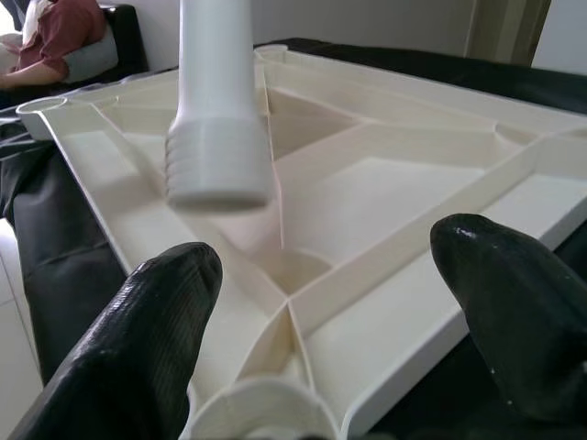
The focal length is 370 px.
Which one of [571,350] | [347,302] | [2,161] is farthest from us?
[2,161]

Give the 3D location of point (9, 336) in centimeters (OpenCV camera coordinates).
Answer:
(-15.8, 6.8, 20.6)

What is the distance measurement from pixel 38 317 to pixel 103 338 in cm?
20.0

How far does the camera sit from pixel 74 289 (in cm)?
23.5

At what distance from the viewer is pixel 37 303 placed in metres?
0.225

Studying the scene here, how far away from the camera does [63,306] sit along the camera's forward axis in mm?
224

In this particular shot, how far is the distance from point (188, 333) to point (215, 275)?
0.85 inches

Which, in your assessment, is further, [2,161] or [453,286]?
[2,161]

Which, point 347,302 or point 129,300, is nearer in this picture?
point 129,300

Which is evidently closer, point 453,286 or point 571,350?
point 571,350

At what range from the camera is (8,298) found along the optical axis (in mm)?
229

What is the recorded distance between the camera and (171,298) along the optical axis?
7.2 cm

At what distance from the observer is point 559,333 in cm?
5.9

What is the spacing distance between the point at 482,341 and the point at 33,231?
0.318 m

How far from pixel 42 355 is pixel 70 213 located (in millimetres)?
141

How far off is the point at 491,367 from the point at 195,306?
66 millimetres

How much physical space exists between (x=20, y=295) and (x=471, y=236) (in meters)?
0.261

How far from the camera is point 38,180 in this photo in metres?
0.355

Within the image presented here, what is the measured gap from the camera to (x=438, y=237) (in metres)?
0.100

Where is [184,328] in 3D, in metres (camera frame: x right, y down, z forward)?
(-0.022, 0.023, 0.075)

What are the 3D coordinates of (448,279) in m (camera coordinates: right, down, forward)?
(0.040, 0.017, 0.098)

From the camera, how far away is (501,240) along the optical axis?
0.253ft

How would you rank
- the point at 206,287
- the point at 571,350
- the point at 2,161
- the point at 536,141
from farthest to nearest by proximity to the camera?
the point at 2,161, the point at 536,141, the point at 206,287, the point at 571,350
